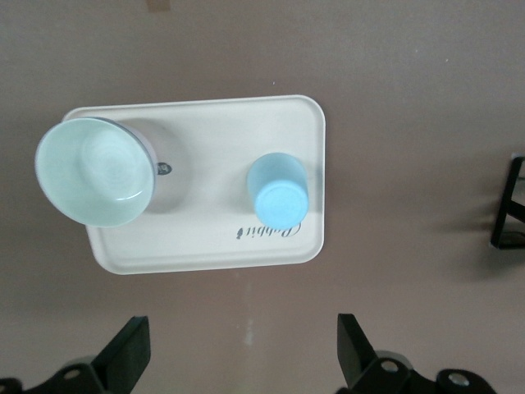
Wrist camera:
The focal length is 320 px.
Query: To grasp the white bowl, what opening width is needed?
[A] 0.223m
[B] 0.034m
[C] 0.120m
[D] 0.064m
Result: C
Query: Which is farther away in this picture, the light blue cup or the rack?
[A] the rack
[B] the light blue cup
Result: A
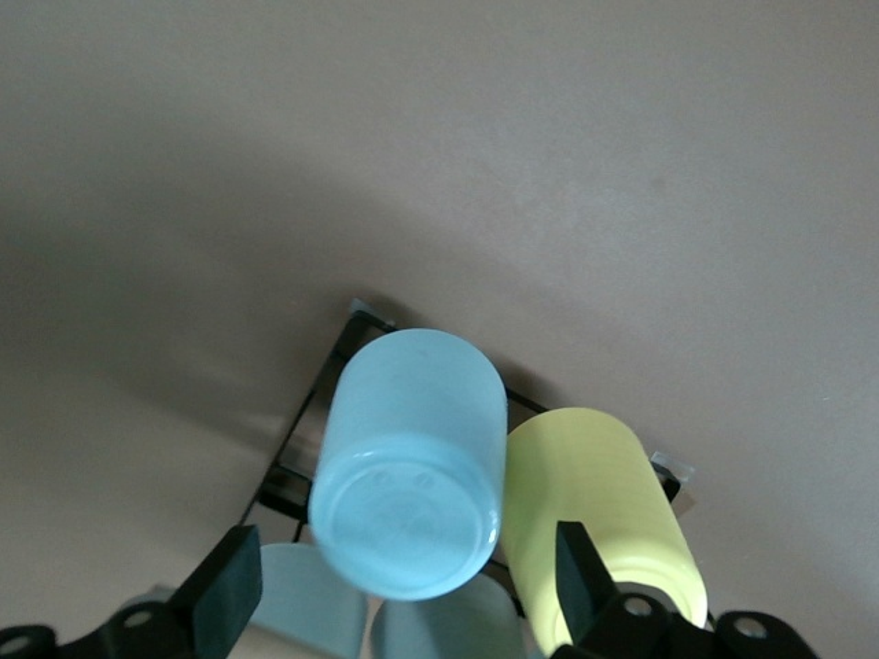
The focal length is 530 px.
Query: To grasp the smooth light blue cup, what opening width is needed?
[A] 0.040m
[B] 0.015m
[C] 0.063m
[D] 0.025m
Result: C
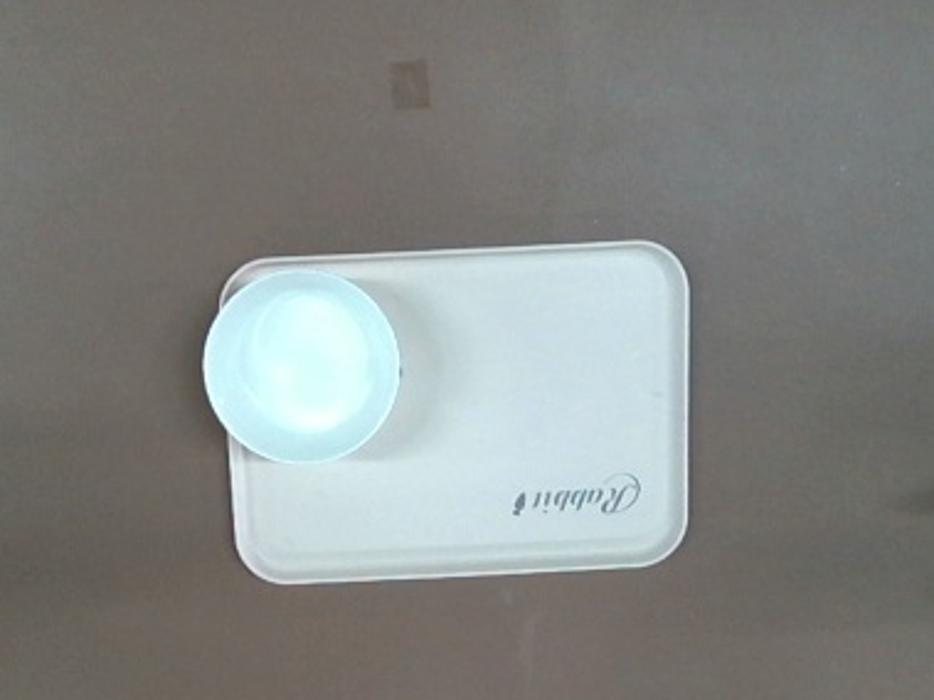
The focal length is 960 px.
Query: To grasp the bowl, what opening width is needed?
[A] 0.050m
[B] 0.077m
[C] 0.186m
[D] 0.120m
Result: D
